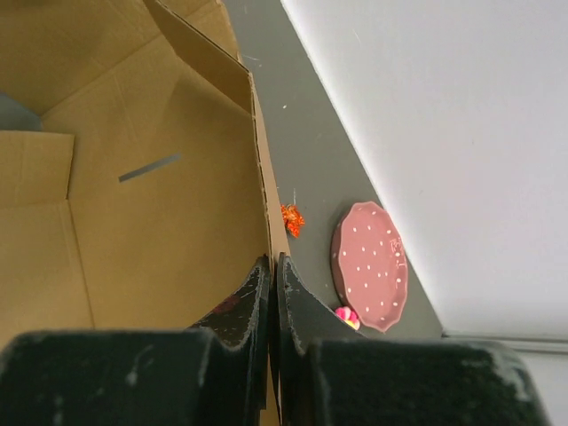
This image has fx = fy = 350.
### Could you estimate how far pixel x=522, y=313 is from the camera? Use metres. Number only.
0.633

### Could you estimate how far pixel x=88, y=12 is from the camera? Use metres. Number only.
0.189

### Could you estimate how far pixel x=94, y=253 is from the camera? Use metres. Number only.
0.245

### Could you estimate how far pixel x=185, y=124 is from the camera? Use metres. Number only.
0.207

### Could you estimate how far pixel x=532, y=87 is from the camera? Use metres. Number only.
0.445

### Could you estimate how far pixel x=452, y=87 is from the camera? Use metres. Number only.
0.493

